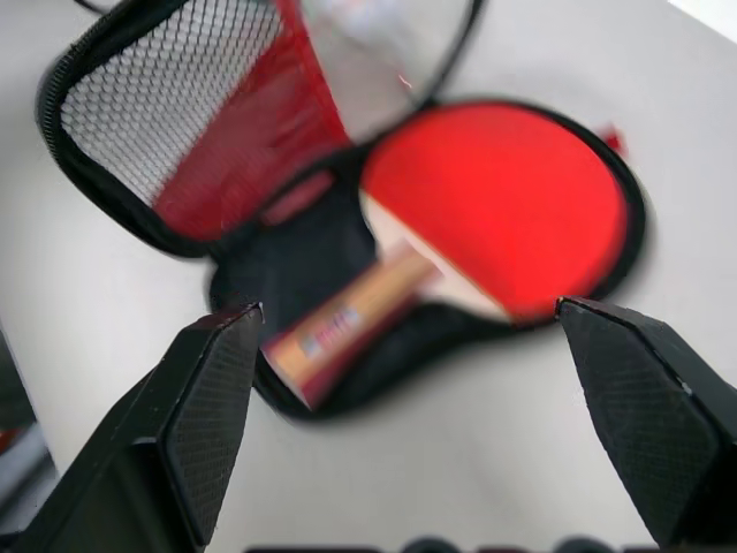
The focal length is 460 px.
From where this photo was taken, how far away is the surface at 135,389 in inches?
2.6
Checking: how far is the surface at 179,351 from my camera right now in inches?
2.9
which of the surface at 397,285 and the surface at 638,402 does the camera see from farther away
surface at 397,285
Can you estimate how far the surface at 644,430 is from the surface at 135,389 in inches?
3.2
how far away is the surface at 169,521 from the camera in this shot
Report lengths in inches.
2.6
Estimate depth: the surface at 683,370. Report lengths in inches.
2.7
